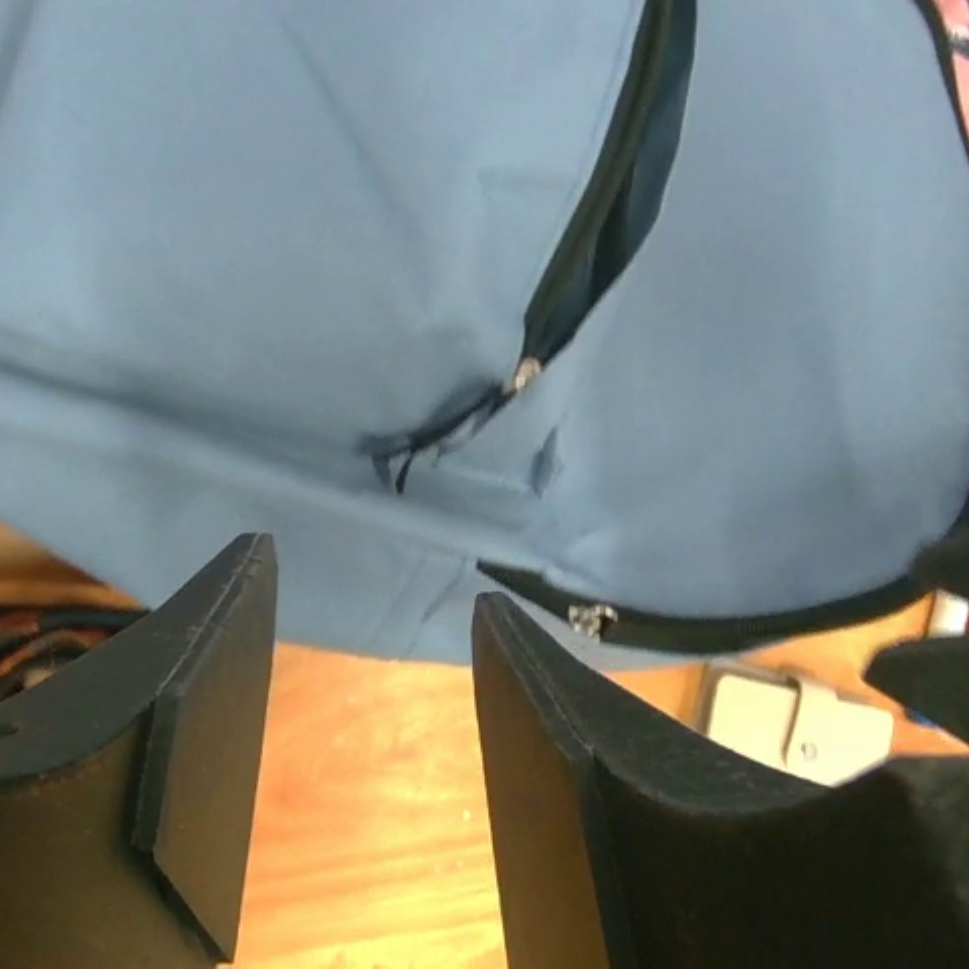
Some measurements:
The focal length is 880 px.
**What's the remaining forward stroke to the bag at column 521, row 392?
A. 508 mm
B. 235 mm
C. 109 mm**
C. 109 mm

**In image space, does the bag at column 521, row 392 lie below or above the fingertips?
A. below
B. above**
B. above

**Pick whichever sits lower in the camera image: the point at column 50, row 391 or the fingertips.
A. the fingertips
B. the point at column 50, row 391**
A. the fingertips

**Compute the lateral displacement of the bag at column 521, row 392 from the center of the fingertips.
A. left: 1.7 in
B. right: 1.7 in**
B. right: 1.7 in

